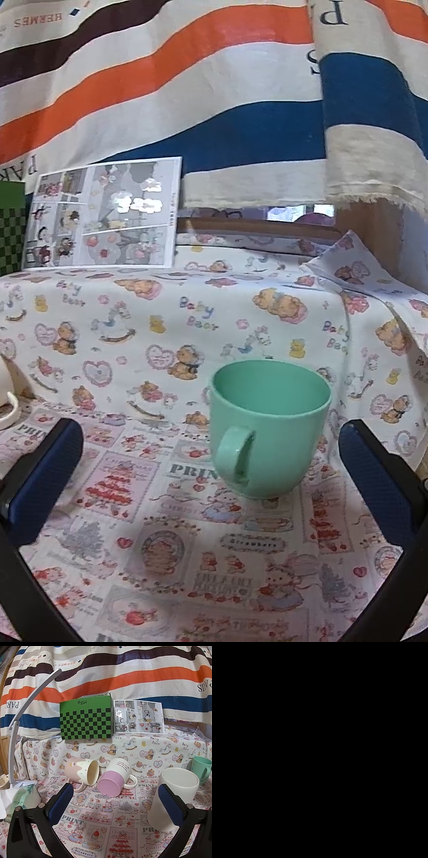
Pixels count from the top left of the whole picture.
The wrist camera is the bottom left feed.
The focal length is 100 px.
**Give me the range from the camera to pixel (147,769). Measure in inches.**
Roughly 13.3 inches.

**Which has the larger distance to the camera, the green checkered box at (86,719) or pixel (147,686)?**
Pixel (147,686).

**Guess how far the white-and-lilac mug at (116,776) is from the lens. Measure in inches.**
9.5 inches from the camera.

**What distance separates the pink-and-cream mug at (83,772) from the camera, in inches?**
Looks like 10.7 inches.

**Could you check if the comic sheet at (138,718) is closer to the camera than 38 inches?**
yes

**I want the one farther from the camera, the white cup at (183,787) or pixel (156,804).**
Farther: pixel (156,804)

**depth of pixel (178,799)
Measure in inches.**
Maybe 2.5 inches.

